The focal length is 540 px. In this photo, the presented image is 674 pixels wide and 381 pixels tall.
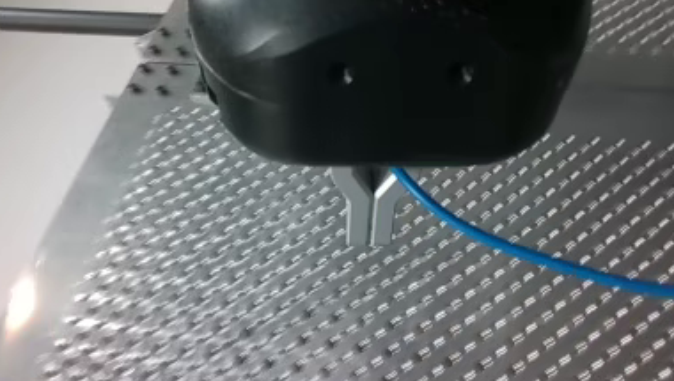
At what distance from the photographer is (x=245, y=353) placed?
14.39 inches

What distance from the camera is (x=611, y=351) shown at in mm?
353

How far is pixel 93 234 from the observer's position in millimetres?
439

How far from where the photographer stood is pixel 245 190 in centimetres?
45.5

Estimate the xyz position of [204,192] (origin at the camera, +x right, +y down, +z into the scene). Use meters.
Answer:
(-0.112, 0.002, 0.457)

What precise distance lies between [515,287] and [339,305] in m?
0.126

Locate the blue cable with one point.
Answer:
(517, 247)

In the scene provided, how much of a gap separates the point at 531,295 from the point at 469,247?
56 mm

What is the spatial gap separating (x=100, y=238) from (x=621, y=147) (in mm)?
435

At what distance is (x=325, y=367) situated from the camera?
14.06 inches

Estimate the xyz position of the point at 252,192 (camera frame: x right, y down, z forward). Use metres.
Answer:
(-0.071, 0.002, 0.453)

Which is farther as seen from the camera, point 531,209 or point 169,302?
point 531,209

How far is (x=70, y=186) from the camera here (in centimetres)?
47.3

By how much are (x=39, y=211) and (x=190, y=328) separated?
0.650 feet

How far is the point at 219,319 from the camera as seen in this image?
38.5 cm

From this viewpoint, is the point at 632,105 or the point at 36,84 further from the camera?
the point at 36,84

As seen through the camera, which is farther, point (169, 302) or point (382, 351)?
point (169, 302)

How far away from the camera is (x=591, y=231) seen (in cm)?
41.2
